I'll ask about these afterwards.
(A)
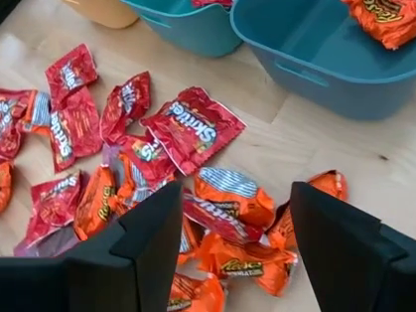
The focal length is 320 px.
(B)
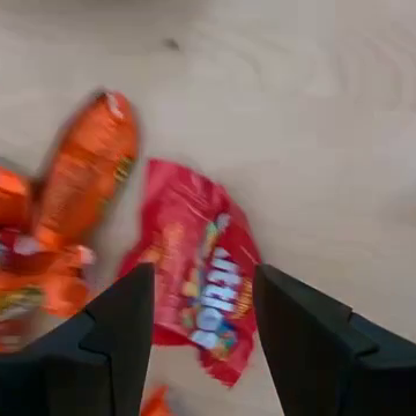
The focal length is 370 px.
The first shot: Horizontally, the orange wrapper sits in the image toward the right.
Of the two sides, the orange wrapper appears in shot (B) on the left.
